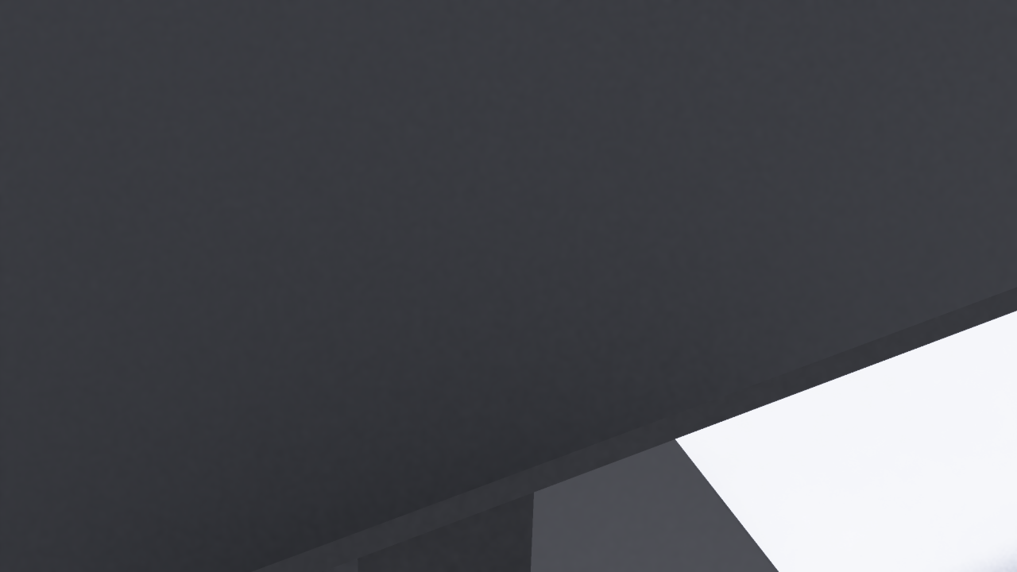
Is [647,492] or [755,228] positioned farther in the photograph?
[647,492]

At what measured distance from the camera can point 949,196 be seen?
808 mm

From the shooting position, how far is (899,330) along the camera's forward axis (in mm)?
836

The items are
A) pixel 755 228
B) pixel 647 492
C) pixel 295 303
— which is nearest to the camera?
pixel 295 303

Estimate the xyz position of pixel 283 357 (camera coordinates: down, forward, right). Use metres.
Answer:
(0.018, 0.718, -0.056)

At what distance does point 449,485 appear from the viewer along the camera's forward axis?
78.1 cm

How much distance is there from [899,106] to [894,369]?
0.208 metres

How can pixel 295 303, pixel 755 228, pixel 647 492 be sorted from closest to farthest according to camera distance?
pixel 295 303 → pixel 755 228 → pixel 647 492

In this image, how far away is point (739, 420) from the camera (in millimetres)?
946

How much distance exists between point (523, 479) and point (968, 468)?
0.650 ft

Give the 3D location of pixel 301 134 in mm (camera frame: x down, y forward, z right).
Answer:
(-35, 673, -48)

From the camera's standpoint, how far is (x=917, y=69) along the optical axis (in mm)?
766

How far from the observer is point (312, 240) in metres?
0.697

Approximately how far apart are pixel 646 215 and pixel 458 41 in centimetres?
9.4

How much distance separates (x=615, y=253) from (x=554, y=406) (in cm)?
5.2

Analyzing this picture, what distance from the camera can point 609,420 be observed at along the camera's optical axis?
0.797 m

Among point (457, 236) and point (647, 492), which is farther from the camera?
point (647, 492)

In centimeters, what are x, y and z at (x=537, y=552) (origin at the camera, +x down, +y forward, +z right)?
(8.1, 88.9, 0.9)

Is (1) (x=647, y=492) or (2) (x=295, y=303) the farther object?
(1) (x=647, y=492)

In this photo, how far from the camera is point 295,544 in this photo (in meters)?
0.766

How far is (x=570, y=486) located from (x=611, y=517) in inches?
0.70

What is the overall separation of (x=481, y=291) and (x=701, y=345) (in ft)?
0.277

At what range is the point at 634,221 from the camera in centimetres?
74.9
